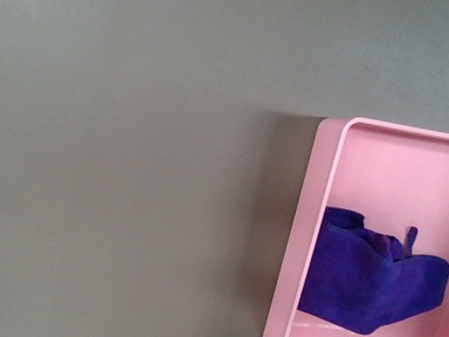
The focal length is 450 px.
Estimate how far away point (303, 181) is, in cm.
52.2
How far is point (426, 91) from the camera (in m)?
0.49
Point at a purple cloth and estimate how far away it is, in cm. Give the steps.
Location: (366, 284)
Endpoints: (362, 334), (389, 236)
Size in pixels = √((389 - 362)² + (334 - 236)²) = 102 px
Actual size ≈ 12.5 cm
Distance = focal length · actual size / size in pixels = 450 · 12.5 / 102 = 55.1 cm
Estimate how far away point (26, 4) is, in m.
0.47
